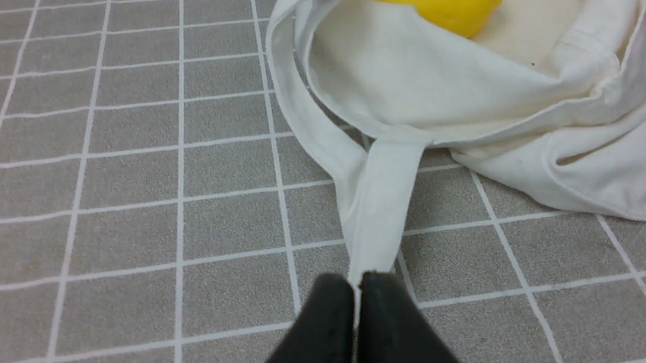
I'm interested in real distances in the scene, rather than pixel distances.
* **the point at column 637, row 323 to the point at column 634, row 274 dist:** 2.6 centimetres
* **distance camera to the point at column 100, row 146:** 35.5 centimetres
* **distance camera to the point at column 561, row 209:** 31.7 centimetres
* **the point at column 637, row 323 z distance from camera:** 27.2 centimetres
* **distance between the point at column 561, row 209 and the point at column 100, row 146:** 22.9 centimetres
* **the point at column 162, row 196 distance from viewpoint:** 32.9 centimetres
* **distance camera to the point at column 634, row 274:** 29.0 centimetres
